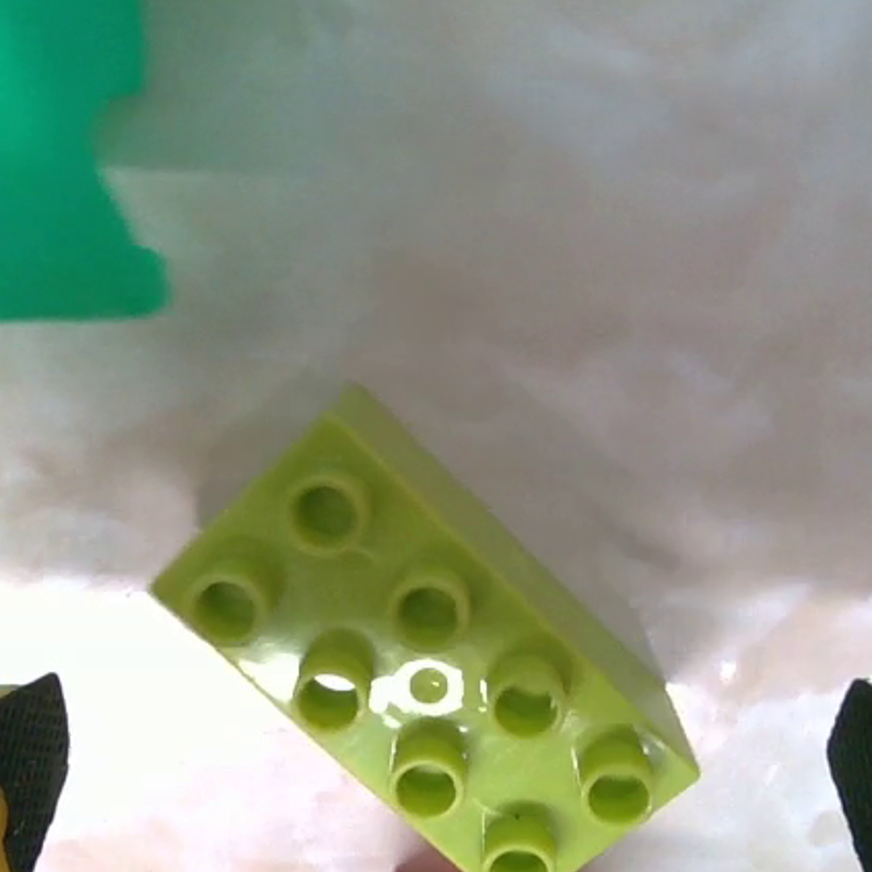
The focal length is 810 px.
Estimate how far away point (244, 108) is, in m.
0.100
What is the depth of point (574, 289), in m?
0.104
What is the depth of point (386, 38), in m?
0.097
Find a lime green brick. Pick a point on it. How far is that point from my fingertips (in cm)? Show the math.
Where the fingertips would meet: at (444, 725), depth ~ 9.3 cm
Lime green brick: at (359, 584), depth ~ 9.3 cm
Ahead = object depth - fingertip depth = 9.3 - 9.3 = 0.0 cm
Right of the fingertips ~ -1.0 cm
Down from the fingertips ~ -1.6 cm
Distance = sqrt(ahead**2 + right**2 + down**2) = sqrt(0.0**2 + (-1.0)**2 + (-1.6)**2) = 1.9 cm
